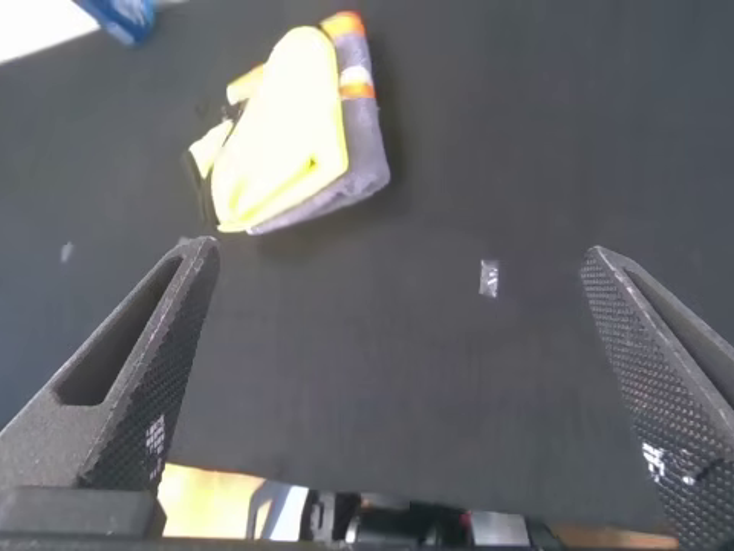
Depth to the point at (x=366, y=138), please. 0.445 meters
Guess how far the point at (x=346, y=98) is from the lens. 0.456 meters
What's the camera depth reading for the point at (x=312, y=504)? 0.437 meters
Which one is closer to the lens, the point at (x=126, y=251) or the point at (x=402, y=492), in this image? The point at (x=402, y=492)
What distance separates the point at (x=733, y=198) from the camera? 0.356 meters
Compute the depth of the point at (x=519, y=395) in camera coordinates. 0.375 meters
